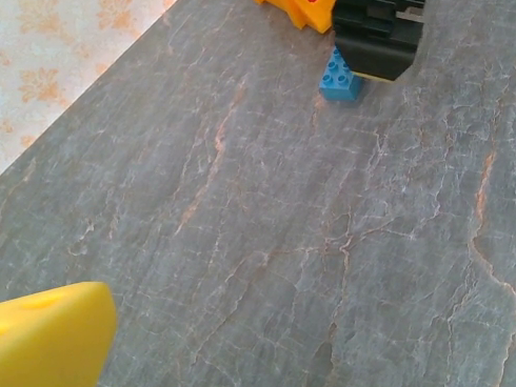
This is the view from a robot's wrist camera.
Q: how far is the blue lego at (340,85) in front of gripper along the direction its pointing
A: about 30.2 centimetres
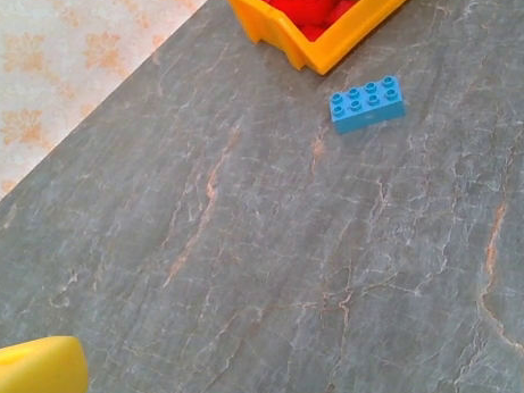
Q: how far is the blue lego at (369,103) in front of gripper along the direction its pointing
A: about 31.5 centimetres
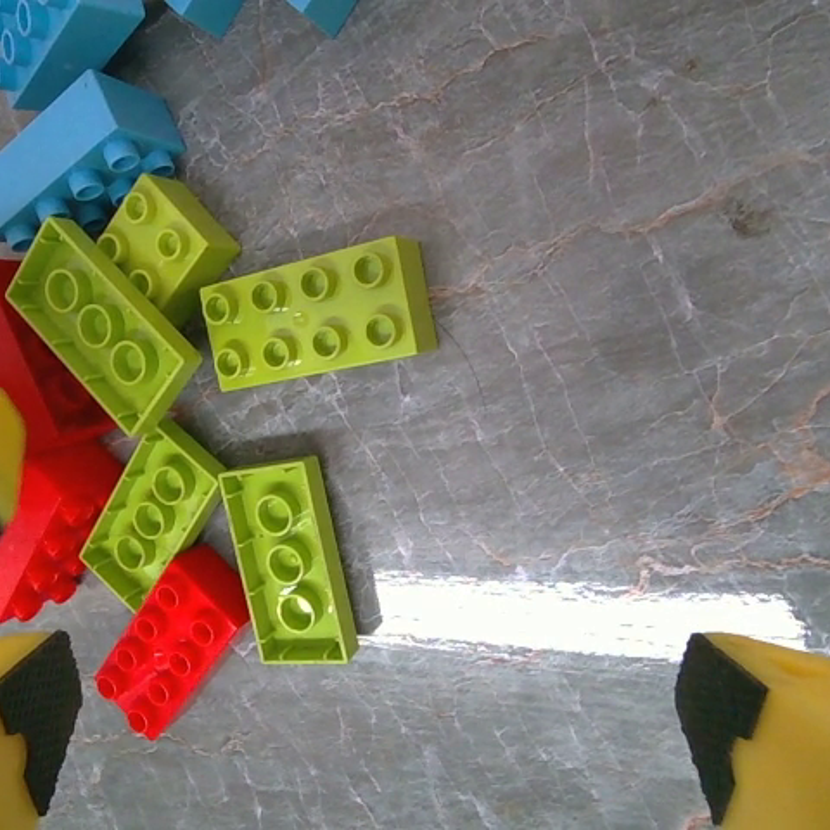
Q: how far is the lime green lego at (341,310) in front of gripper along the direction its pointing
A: about 10.8 centimetres
